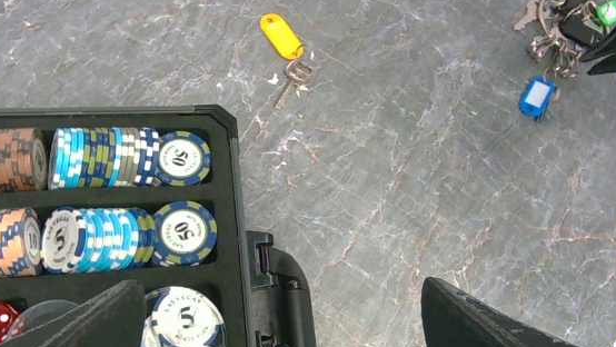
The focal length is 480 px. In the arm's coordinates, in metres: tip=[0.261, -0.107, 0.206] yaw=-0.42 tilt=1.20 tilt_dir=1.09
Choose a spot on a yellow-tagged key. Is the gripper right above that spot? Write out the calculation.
Yellow-tagged key: pixel (277, 31)
Where the gripper would land: (244, 334)
Error right in the image: about 0.027 m
Error up in the image: about 0.258 m
Image right, in the arm's axes = (cos(yaw), sin(yaw)) = (cos(-0.42), sin(-0.42)) = (0.913, -0.408)
Image up, in the arm's axes = (-sin(yaw), cos(yaw)) = (0.408, 0.913)
Move = error right * image right + error up * image up = 0.027 * (0.913, -0.408) + 0.258 * (0.408, 0.913) = (0.130, 0.225) m
New position = tip + move = (0.261, -0.107) + (0.130, 0.225) = (0.391, 0.118) m
Distance to move = sqrt(0.130^2 + 0.225^2) = 0.260 m
Lined up (within 0.02 m)? 0.260 >= 0.02, so no
